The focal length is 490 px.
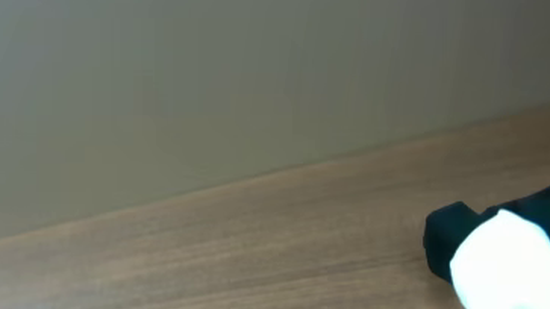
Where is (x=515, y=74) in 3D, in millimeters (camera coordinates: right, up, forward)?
(265, 87, 580)

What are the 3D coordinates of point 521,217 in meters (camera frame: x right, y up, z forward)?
(0.182, -0.048, 0.380)

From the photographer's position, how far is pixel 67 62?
57.4 cm

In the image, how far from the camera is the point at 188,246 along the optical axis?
519 mm

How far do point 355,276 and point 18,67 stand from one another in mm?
462

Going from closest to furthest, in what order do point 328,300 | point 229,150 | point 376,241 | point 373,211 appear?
point 328,300, point 376,241, point 373,211, point 229,150

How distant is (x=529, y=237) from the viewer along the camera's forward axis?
33.2 centimetres

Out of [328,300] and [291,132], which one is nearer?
[328,300]

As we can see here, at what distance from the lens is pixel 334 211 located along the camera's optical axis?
19.96 inches

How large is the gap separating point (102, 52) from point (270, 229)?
287 millimetres

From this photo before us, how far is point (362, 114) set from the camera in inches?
23.68

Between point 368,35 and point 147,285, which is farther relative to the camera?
point 368,35

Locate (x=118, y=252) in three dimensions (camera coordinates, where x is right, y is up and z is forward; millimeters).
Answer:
(-182, -114, 551)

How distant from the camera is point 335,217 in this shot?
49.4 cm

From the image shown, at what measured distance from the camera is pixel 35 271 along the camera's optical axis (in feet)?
1.836

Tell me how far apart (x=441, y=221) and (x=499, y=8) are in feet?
0.943

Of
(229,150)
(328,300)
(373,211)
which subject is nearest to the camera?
(328,300)

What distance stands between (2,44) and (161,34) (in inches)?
7.68

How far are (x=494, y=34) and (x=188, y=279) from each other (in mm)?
414

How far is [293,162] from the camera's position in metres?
0.631

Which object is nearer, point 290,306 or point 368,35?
point 290,306

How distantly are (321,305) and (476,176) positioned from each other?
218 millimetres

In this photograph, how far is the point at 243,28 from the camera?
0.557m
